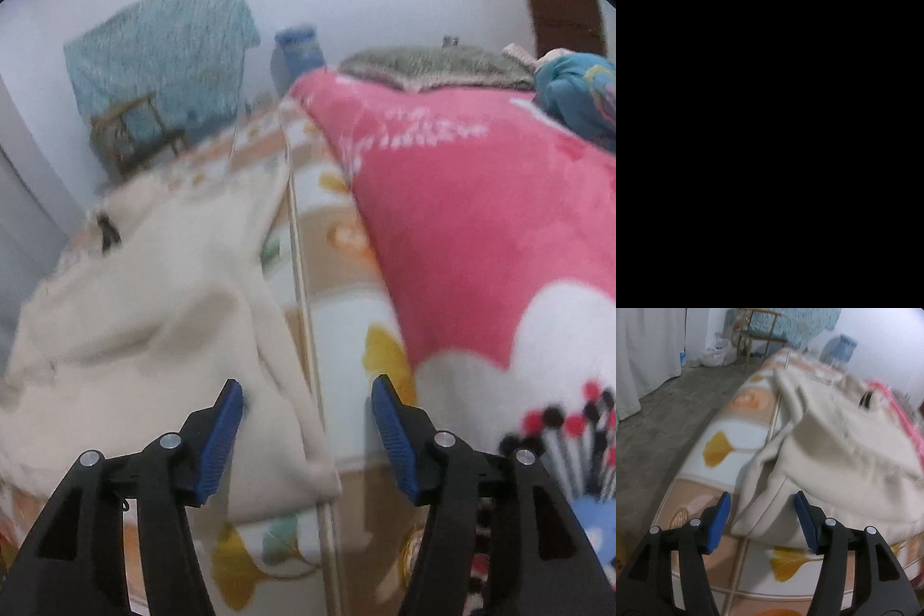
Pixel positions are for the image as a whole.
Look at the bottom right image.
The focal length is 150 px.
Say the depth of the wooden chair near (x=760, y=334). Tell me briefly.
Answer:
1013 mm or so.
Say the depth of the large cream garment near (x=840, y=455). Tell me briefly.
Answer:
158 mm or so.
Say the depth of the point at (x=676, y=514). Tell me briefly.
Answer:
109 mm or so.
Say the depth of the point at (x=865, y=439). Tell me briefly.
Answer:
213 mm or so.
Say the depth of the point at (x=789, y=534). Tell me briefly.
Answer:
110 mm or so.
